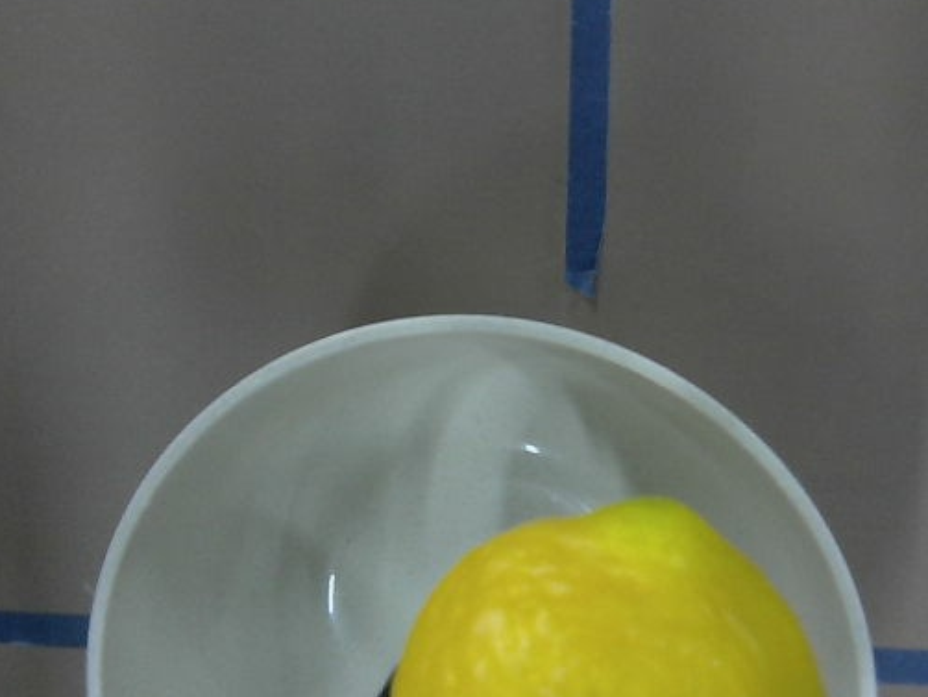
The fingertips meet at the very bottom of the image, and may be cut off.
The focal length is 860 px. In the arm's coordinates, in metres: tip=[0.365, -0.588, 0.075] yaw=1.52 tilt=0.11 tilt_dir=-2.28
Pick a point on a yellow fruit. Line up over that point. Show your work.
Yellow fruit: pixel (614, 681)
Spot straight below the gripper: (594, 588)
Offset right in the image ≈ 0.005 m
Offset up in the image ≈ 0.020 m, after correcting for the viewing angle (in raw pixels, the point is below the landing spot)
Image right, in the arm's axes = (cos(yaw), sin(yaw)) = (cos(1.52), sin(1.52)) = (0.051, 0.999)
Image up, in the arm's axes = (-sin(yaw), cos(yaw)) = (-0.999, 0.051)
Move = offset right × image right + offset up × image up = 0.005 × (0.051, 0.999) + 0.020 × (-0.999, 0.051) = (-0.020, 0.006) m
New position = tip + move = (0.365, -0.588) + (-0.020, 0.006) = (0.345, -0.582) m
Length of the move = √((-0.020)² + 0.006²) = 0.021 m
Lined up before moving (within 0.02 m)? 0.021 ≥ 0.02, so no
